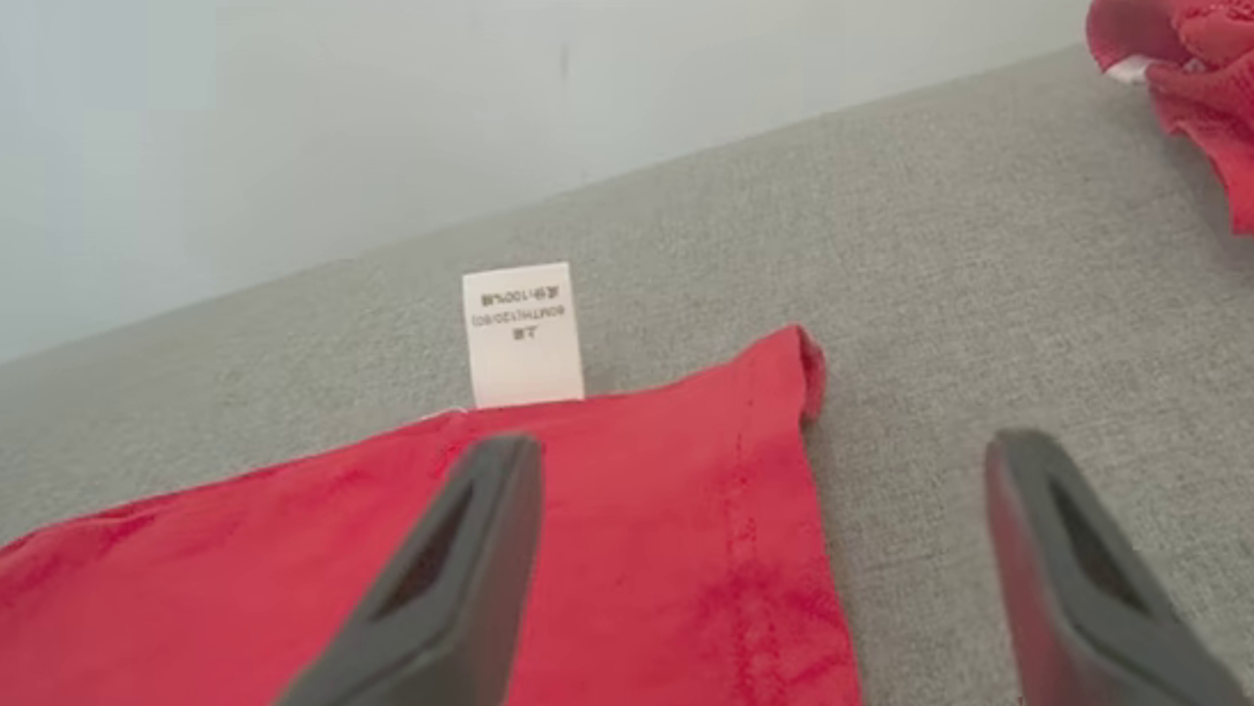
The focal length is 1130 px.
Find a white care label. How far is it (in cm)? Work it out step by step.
Pixel: (521, 306)
Edge pixels: (515, 269), (529, 401)
Size in pixels = √((529 − 515)² + (401 − 269)²) = 133 px
Real size ≈ 2.8 cm
Distance = focal length × real size / size in pixels = 1130 × 2.8 / 133 = 23.8 cm
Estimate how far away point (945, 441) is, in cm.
21.2
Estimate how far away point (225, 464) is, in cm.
24.4
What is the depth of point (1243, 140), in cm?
23.7
